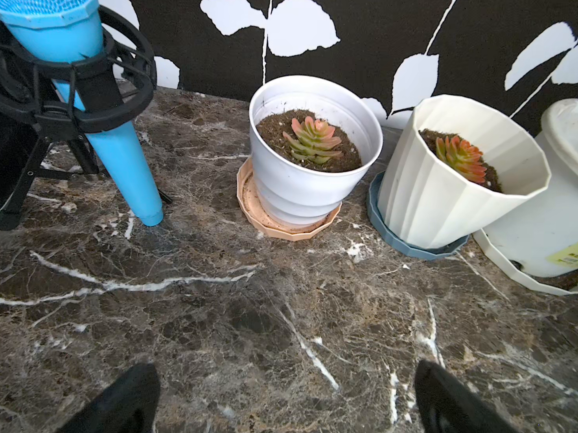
I'm trying to aim at the black stand at x=10, y=77 — tell me the sideways and up/down shift. Answer in centimetres. Format: JSON Positive means right and down.
Answer:
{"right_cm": -15.1, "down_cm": -9.0}
How far must the arm move sideways so the gripper is aligned with the pink-green succulent at x=317, y=140? Answer in centimetres. Format: JSON Count right as positive.
Answer:
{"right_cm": 3.2}
image from the wrist: is it up or down to get on the pink-green succulent at x=317, y=140
Format: JSON
Answer:
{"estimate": "up"}
How far forward must the end effector still travel before its fingertips draw level with the black stand at x=10, y=77? Answer in centimetres. Format: JSON
Answer:
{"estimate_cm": 10.1}
